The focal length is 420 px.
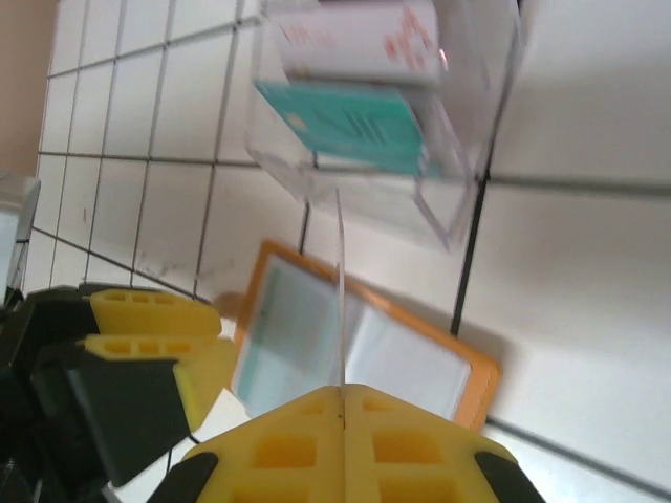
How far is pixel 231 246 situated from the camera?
0.284 meters

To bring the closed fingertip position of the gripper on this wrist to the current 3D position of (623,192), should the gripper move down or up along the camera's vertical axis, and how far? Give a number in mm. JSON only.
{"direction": "up", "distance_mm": 57}

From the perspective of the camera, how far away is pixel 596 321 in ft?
0.491

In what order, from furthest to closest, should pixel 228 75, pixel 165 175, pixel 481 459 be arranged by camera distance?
pixel 165 175, pixel 228 75, pixel 481 459

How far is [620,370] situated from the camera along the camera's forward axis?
5.68 inches

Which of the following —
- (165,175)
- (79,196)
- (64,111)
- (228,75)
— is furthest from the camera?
(64,111)

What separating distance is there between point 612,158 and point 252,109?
0.697 feet

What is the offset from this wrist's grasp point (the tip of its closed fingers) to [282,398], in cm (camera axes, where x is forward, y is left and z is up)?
(13.7, 3.1, -4.5)

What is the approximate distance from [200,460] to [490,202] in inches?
6.01

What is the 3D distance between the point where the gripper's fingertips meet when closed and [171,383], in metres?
0.097

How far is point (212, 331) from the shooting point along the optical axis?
0.227 m

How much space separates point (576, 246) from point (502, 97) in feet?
0.228

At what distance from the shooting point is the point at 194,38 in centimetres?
32.9

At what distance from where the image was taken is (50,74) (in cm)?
54.4

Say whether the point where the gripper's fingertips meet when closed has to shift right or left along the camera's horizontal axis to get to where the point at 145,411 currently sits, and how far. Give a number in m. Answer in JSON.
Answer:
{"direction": "left", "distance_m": 0.076}

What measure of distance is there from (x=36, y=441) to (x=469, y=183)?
0.198 meters

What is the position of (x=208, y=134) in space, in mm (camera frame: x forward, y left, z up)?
(309, 95, 91)

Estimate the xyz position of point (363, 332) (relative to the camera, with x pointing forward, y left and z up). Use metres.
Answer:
(0.203, -0.014, -0.038)

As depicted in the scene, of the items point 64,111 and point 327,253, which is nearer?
point 327,253

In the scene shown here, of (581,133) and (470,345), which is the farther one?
(470,345)

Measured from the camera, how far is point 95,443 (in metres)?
0.156

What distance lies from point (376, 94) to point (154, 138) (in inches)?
10.83

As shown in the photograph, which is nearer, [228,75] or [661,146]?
[661,146]

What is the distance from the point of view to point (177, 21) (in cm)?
34.7

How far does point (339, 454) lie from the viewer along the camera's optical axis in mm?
63

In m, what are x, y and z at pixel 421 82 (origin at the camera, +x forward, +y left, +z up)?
(0.153, -0.032, 0.064)

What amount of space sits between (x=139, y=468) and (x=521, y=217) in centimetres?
18.5
